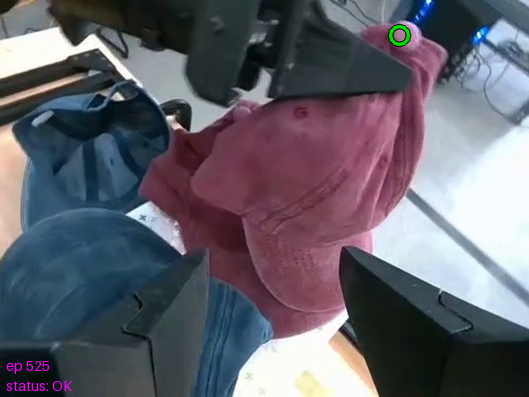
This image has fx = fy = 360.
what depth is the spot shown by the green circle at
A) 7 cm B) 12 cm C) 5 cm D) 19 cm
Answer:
D
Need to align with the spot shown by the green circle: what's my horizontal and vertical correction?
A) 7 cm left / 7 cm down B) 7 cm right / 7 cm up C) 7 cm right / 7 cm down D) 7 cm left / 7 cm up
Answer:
B
